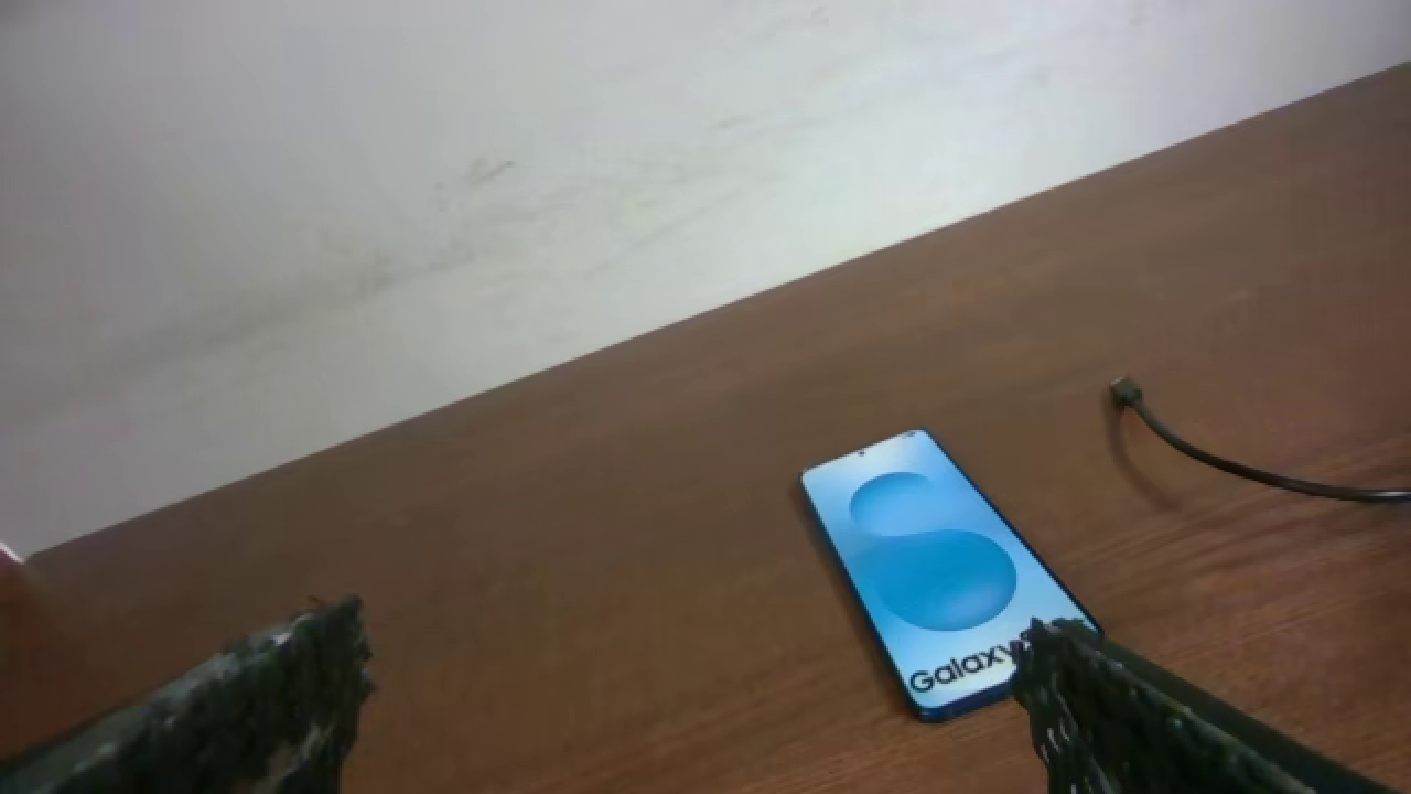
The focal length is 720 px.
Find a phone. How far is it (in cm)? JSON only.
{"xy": [953, 581], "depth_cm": 30.0}
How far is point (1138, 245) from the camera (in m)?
0.505
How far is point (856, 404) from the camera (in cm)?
44.4
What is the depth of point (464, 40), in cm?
50.5
